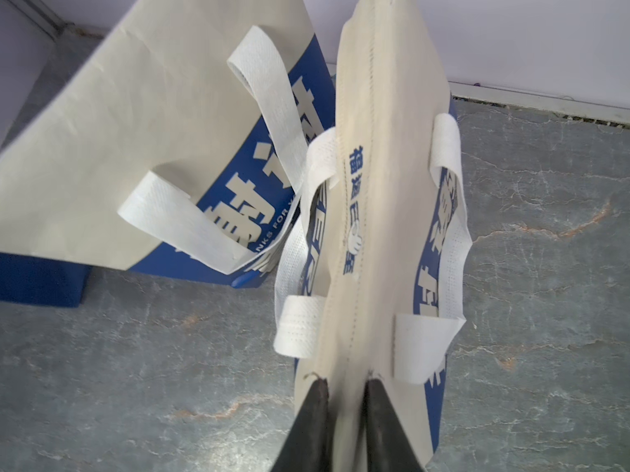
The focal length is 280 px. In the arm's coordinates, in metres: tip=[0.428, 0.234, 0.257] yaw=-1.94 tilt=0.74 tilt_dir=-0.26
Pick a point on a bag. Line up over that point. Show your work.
Bag: at (147, 177)
Spot straight below the gripper: (345, 398)
Offset right in the image ≈ -0.099 m
Offset up in the image ≈ 0.086 m
Image right, in the arm's axes = (cos(yaw), sin(yaw)) = (cos(-1.94), sin(-1.94)) = (-0.361, -0.933)
Image up, in the arm's axes = (-sin(yaw), cos(yaw)) = (0.933, -0.361)
Move = offset right · image right + offset up · image up = -0.099 · (-0.361, -0.933) + 0.086 · (0.933, -0.361) = (0.116, 0.061) m
Goal = tip + move = (0.428, 0.234) + (0.116, 0.061) = (0.544, 0.295) m
Distance to move = √(0.116² + 0.061²) = 0.131 m
Lined up before moving (within 0.02 m)? 0.131 ≥ 0.02, so no
